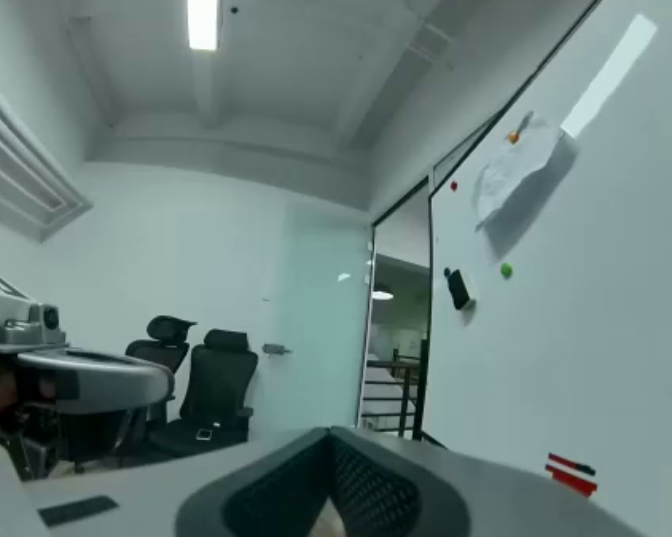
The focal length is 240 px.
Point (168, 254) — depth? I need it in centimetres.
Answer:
156 cm
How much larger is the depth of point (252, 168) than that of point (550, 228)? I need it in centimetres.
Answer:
161 cm
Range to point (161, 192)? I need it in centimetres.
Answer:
166 cm
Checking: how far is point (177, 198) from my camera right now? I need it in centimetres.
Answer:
169 cm
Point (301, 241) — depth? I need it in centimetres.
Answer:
186 cm
